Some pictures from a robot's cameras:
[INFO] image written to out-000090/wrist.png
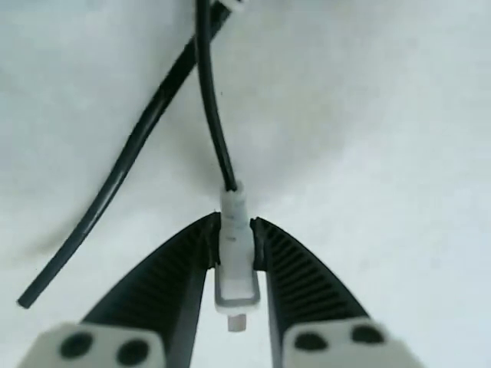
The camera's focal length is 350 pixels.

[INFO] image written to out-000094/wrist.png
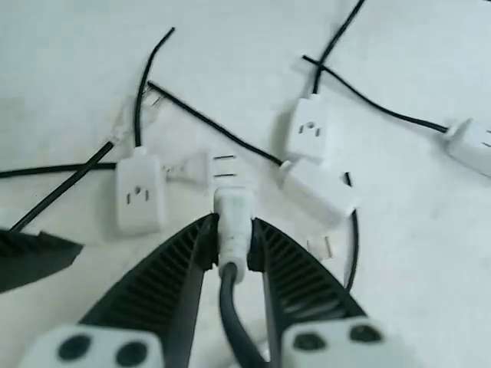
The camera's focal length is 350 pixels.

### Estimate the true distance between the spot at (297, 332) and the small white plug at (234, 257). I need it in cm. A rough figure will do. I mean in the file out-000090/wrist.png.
approximately 4 cm

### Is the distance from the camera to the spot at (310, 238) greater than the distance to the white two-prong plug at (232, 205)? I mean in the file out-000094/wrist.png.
yes

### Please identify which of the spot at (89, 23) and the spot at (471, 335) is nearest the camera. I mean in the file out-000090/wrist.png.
the spot at (89, 23)

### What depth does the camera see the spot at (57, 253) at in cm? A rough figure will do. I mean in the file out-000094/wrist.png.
approximately 13 cm

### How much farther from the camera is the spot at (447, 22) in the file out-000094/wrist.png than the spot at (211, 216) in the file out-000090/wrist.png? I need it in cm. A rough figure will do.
20 cm

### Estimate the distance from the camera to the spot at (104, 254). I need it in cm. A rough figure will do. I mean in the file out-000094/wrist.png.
approximately 23 cm

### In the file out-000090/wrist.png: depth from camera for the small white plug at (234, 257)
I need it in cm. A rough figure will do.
approximately 12 cm

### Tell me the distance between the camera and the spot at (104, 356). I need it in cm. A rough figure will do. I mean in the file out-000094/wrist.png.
approximately 7 cm

